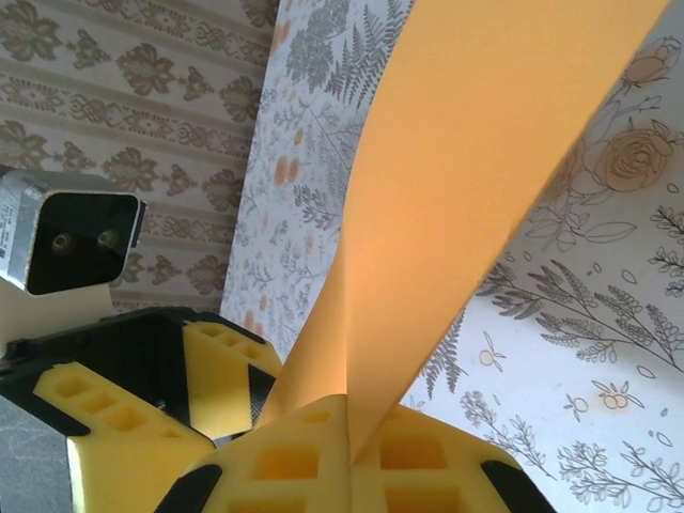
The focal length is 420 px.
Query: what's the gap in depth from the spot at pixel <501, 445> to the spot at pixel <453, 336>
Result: About 3.6 cm.
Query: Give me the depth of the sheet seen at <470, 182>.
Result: About 5.7 cm.
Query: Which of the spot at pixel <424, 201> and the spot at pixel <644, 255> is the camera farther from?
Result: The spot at pixel <644, 255>.
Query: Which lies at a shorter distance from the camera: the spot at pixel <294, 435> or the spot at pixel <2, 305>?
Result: The spot at pixel <294, 435>.
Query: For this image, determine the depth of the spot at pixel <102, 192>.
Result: About 16.1 cm.
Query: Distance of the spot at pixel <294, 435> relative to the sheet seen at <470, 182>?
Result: About 5.1 cm.
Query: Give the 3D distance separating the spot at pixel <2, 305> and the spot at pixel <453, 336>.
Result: About 21.3 cm.
